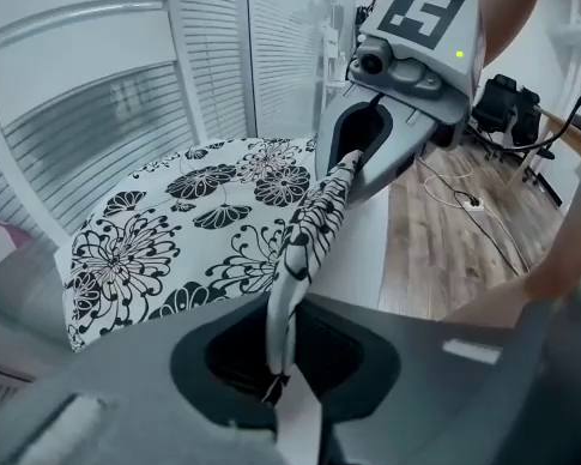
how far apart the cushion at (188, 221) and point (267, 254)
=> 0.105 metres
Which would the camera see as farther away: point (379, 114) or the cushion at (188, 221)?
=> the cushion at (188, 221)
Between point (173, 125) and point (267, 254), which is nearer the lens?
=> point (267, 254)
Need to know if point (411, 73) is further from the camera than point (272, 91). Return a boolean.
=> false
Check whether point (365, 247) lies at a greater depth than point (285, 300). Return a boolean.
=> true
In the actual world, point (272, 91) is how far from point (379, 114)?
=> 0.714 metres
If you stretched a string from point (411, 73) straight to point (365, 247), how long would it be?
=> 0.168 metres
